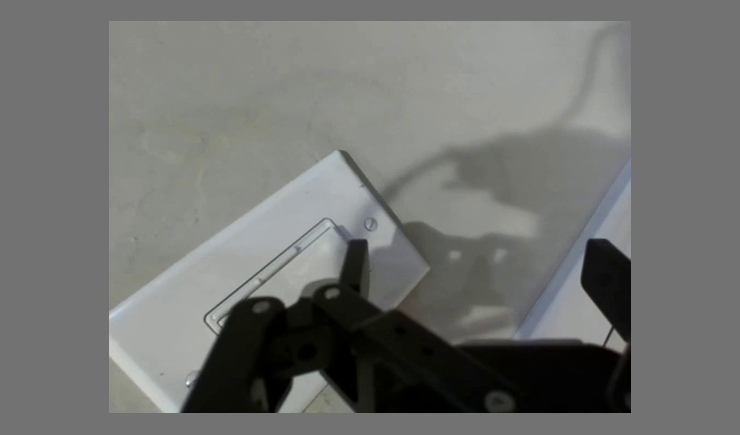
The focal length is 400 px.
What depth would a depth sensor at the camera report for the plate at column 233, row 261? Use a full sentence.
The plate at column 233, row 261 has a depth from the camera of 17.1 cm.

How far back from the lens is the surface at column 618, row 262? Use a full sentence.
The distance between the lens and the surface at column 618, row 262 is 13.0 cm.

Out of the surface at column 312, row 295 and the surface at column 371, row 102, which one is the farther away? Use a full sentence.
Of the two, the surface at column 312, row 295 and the surface at column 371, row 102, the farther is the surface at column 371, row 102.

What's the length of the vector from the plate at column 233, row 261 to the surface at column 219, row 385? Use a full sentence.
A straight line from the plate at column 233, row 261 to the surface at column 219, row 385 would be 9.2 cm long.

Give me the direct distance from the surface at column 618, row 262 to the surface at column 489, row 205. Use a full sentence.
The straight-line distance between the surface at column 618, row 262 and the surface at column 489, row 205 is 11.8 cm.

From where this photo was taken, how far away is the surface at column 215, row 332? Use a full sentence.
The surface at column 215, row 332 sits 16.1 cm from the camera.

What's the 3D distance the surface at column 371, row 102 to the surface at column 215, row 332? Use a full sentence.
The direct distance between the surface at column 371, row 102 and the surface at column 215, row 332 works out to 13.9 cm.

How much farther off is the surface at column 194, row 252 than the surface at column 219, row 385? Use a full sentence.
Behind the surface at column 219, row 385, at a greater camera distance, sits the surface at column 194, row 252, by 8.4 cm.

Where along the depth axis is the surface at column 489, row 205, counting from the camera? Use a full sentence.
The surface at column 489, row 205 has a depth from the camera of 24.6 cm.

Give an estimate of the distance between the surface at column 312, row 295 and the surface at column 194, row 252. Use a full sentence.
Measured in 3D, the distance from the surface at column 312, row 295 to the surface at column 194, row 252 is 7.6 cm.

